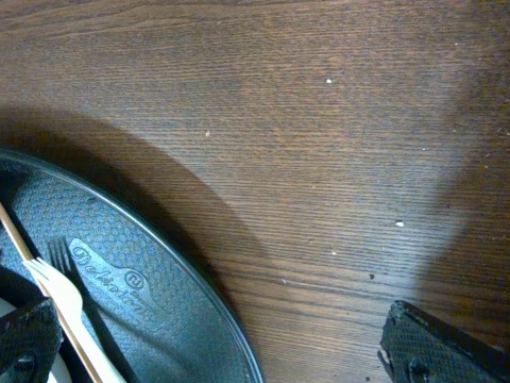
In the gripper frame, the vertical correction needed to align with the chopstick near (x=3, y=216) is 0.047 m down.
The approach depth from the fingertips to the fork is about 0.126 m.
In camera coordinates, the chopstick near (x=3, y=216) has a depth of 0.244 m.
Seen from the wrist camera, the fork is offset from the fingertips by 0.115 m left.
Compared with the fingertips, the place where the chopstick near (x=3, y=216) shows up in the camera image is higher.
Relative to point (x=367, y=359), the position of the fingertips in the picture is higher.
